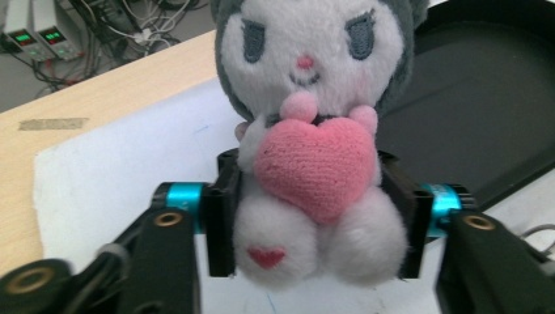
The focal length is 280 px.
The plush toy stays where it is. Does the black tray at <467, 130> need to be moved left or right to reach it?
left
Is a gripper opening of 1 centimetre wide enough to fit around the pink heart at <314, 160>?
no
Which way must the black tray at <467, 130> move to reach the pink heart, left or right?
left
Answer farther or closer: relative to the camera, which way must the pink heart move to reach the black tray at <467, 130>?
farther
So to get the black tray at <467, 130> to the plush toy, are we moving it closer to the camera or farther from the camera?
closer
